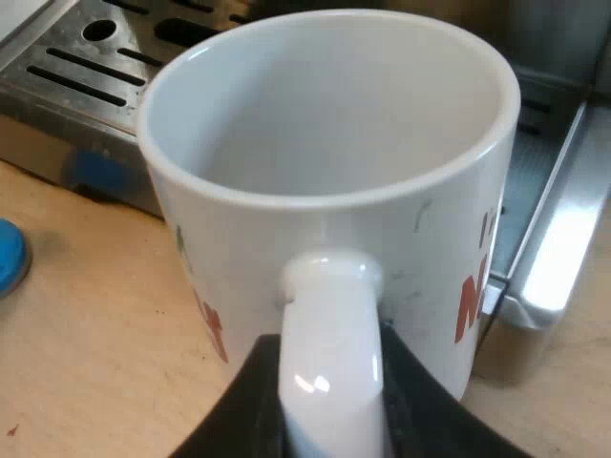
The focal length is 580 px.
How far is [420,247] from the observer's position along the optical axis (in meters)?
0.11

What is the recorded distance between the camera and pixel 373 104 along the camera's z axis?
16.5 centimetres

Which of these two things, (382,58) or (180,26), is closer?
(382,58)

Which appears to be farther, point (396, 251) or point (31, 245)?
point (31, 245)

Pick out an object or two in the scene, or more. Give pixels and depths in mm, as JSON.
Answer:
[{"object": "slotted metal drip tray", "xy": [81, 62], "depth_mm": 320}, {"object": "wooden table", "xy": [86, 353], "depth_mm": 288}, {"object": "white mug", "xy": [325, 153], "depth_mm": 179}]

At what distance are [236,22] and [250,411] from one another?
286 millimetres

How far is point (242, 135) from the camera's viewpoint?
0.17 m

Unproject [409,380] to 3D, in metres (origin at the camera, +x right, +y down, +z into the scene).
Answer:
(0.014, 0.021, 0.086)

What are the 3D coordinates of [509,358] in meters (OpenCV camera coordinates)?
(0.077, 0.047, 0.233)

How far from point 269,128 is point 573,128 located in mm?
164

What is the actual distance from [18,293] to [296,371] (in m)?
0.27

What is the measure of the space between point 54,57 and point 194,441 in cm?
31.0

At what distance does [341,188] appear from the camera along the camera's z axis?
184 millimetres

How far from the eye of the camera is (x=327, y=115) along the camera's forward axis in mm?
170

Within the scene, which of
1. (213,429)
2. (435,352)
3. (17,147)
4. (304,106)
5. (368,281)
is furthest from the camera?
(17,147)

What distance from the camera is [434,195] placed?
0.10 m

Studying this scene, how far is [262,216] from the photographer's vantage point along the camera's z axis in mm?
102

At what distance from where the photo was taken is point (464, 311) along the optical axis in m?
0.14
